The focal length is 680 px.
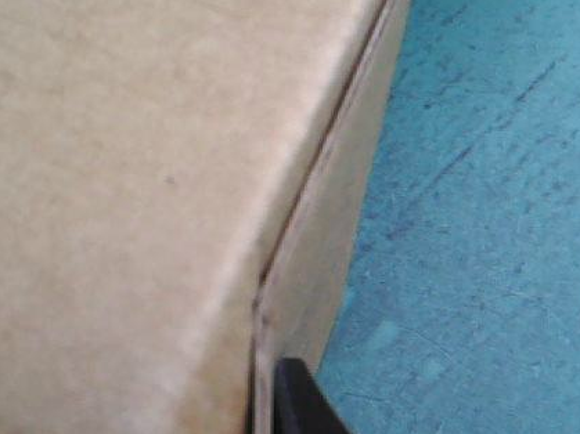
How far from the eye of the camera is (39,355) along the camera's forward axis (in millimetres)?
78

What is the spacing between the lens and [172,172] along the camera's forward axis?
0.294 ft

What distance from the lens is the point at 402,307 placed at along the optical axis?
266 millimetres

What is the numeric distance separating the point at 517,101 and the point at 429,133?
39mm

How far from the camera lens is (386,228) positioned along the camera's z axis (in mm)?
278

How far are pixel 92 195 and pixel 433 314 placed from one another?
199 mm

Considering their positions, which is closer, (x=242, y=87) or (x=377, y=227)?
(x=242, y=87)

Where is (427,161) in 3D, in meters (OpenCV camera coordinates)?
(0.056, -0.023, 0.289)

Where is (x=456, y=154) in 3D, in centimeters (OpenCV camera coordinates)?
(6.8, -2.6, 29.0)

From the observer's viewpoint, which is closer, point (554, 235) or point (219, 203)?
point (219, 203)

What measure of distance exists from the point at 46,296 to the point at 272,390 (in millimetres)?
38

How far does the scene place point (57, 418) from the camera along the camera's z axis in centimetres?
7.5

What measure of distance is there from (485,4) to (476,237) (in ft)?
0.36

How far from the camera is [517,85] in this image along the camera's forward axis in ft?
0.99

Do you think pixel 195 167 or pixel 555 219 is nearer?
pixel 195 167

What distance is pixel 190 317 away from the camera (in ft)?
0.27

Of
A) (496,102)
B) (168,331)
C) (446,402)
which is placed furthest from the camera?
(496,102)

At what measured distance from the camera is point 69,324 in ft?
0.26

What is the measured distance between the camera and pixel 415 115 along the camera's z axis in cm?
29.7

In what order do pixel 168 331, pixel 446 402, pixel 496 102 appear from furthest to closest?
pixel 496 102
pixel 446 402
pixel 168 331

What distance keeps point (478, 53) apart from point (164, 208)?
25.1cm

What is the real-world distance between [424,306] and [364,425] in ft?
0.17

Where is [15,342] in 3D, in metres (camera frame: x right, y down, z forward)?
(-0.032, 0.015, 0.078)
